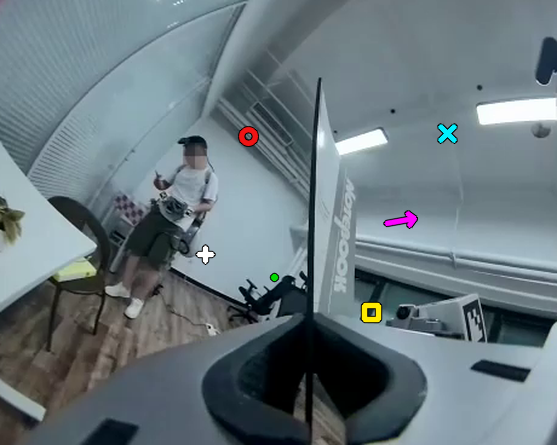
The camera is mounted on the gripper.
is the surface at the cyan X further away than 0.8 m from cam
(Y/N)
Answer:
Y
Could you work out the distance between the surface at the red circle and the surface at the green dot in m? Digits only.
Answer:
2.76
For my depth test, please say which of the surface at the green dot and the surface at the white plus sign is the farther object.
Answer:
surface at the green dot
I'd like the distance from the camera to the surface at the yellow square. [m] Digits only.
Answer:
2.38
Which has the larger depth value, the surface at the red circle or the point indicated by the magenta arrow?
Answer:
surface at the red circle
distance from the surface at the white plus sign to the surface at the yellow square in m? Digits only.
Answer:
2.82
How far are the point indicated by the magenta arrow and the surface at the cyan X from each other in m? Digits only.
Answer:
1.33
